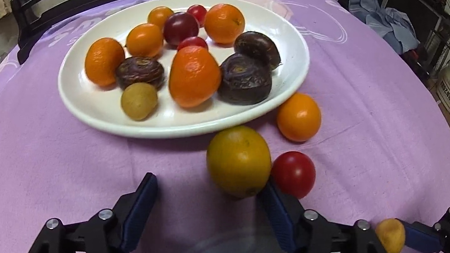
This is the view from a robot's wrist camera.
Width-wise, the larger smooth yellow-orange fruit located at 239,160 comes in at 3 centimetres.
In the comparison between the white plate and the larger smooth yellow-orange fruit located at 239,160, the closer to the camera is the larger smooth yellow-orange fruit.
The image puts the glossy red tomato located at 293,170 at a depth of 10 centimetres.
